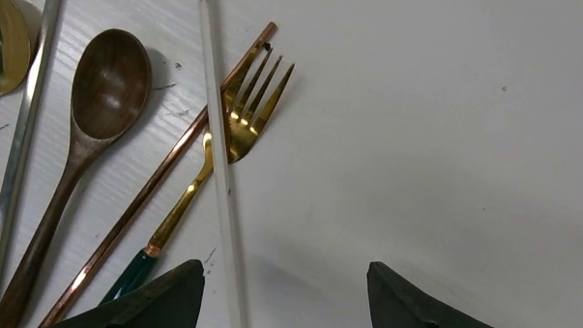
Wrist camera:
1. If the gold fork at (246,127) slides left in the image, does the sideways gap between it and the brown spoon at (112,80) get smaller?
yes
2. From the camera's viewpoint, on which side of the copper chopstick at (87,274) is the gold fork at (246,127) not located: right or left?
left
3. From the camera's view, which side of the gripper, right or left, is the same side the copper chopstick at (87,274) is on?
left
